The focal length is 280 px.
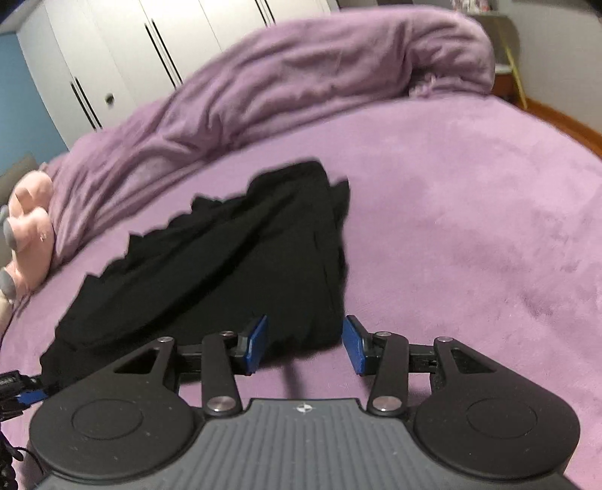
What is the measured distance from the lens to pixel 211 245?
27.6 cm

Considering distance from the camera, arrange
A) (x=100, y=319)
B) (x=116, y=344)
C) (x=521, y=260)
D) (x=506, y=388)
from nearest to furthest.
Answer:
(x=506, y=388), (x=521, y=260), (x=116, y=344), (x=100, y=319)

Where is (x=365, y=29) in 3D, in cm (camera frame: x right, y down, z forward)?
(11.8, -45.3, 42.1)

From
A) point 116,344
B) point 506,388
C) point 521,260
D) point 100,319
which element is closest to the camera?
point 506,388

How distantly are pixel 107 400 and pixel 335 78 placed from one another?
60.1cm

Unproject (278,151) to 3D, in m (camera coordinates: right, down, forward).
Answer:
(-0.048, -0.186, 0.476)

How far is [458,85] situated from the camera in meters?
0.418

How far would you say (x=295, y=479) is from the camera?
3.7 centimetres

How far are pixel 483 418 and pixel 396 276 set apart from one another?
15.2 centimetres

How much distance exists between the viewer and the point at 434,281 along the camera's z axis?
6.98 inches

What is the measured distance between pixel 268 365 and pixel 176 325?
0.091 metres

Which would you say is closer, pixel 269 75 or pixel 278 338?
pixel 278 338

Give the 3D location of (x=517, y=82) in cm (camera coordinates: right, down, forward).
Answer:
(136.0, -112.0, 116.1)

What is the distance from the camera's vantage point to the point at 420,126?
0.362 meters

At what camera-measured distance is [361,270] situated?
21.1 centimetres

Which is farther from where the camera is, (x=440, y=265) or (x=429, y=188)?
(x=429, y=188)

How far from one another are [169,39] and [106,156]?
1.576 metres

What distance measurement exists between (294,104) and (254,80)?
0.343 ft

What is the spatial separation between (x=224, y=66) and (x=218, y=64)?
0.022 metres

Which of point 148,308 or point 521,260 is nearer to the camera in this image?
point 521,260

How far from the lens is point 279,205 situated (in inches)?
11.25

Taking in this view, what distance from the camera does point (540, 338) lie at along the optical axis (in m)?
0.111

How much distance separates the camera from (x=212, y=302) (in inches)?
9.12
